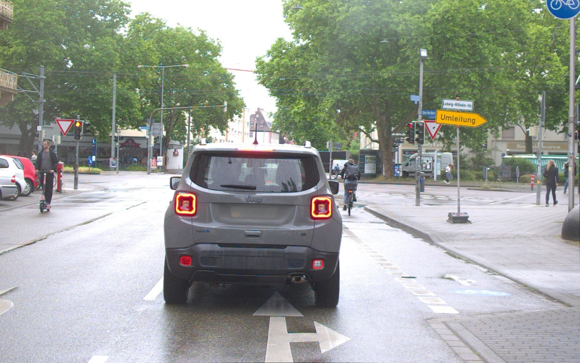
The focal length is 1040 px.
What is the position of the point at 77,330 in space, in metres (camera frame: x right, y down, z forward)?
(-1.84, 1.32, 9.06)

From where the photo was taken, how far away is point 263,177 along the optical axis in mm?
9929

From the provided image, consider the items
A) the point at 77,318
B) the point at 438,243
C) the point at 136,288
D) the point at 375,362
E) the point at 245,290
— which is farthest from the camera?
the point at 438,243

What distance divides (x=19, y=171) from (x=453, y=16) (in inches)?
1971

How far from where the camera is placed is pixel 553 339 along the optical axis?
29.9 feet

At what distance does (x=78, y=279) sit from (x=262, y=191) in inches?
150

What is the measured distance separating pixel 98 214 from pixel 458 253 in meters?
11.9

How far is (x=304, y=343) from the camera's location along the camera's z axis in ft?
28.6

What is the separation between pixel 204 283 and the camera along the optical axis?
9.94m

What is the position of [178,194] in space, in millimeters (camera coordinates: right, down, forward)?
(-1066, 162, 10041)

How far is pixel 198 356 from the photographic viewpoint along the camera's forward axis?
26.4ft

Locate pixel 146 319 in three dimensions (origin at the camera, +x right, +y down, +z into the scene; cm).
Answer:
(-133, 132, 973)

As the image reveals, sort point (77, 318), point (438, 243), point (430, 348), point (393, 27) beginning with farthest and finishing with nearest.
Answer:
point (393, 27) > point (438, 243) > point (77, 318) > point (430, 348)

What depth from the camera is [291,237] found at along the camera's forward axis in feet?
32.3

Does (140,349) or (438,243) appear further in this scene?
(438,243)

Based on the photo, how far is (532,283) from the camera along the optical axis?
44.5ft

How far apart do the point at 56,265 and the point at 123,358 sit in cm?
683

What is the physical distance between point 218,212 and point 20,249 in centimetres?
812

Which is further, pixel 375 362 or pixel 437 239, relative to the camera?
pixel 437 239

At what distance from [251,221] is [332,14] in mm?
70910

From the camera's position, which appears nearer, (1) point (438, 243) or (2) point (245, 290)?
(2) point (245, 290)

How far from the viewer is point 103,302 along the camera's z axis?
10990mm

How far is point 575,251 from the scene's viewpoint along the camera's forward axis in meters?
17.8
